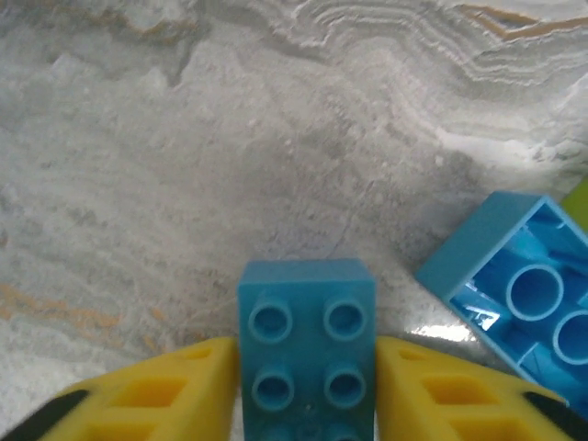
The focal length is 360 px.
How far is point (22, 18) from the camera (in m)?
0.09
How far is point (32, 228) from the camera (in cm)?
9.6
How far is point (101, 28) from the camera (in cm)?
9.0
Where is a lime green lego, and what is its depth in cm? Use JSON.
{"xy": [574, 204], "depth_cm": 9.7}
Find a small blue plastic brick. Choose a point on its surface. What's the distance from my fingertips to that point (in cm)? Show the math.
Where the fingertips would meet: pixel (303, 356), depth ≈ 9.3 cm
Small blue plastic brick: pixel (307, 311), depth ≈ 8.2 cm
Forward = object depth - fingertip depth = 8.2 - 9.3 = -1.1 cm
Right of the fingertips ≈ 0.1 cm
Down from the fingertips ≈ -1.4 cm
Distance = √(forward² + right² + down²) = √((-1.1)² + 0.1² + (-1.4)²) = 1.8 cm
